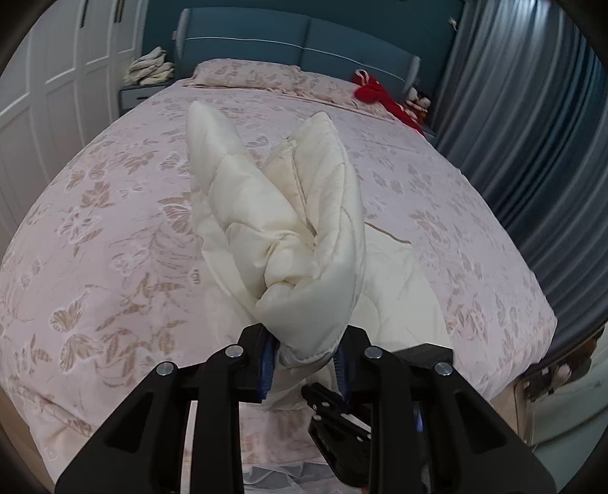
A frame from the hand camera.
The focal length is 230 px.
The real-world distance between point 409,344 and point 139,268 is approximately 43.3 cm.
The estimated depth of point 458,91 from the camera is 138.0 cm.
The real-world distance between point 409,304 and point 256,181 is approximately 31.6 cm.
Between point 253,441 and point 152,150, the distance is 71.8 cm.
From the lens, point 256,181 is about 11.0 cm away.
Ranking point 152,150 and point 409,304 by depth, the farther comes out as point 152,150.
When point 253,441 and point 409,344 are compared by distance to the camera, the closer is point 253,441.
